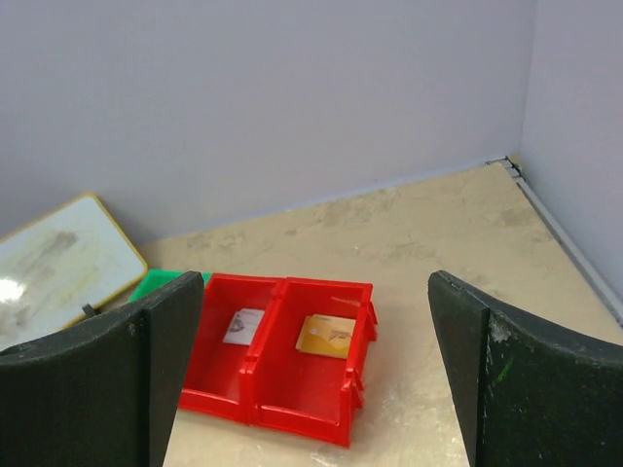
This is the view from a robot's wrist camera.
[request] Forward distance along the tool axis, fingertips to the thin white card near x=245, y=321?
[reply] Roughly 18.1cm
